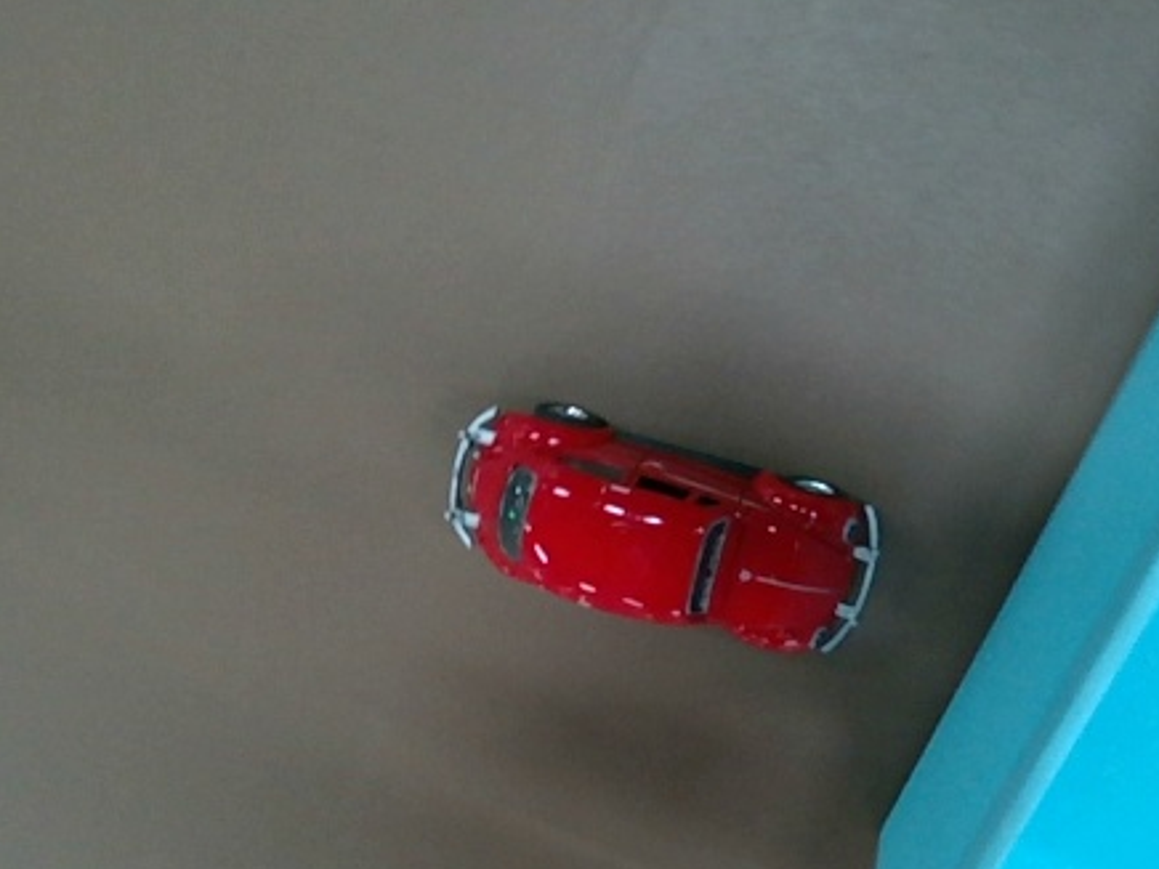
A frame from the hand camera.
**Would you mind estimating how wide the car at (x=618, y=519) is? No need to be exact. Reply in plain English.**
Around 5 cm across.

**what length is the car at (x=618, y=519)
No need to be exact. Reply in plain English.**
12 cm or so.

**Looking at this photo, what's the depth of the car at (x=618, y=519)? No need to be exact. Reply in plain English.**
About 26 cm.

